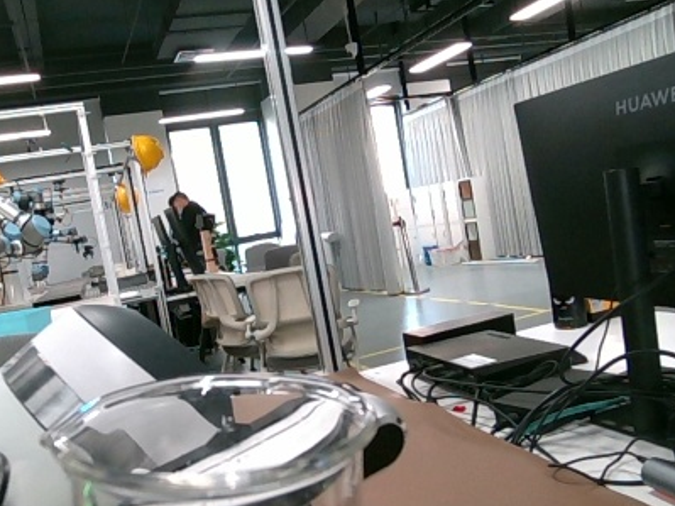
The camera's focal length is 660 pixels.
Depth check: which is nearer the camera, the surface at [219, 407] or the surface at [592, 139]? surface at [219, 407]
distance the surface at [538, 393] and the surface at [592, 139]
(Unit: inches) 14.0
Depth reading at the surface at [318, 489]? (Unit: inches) 4.0
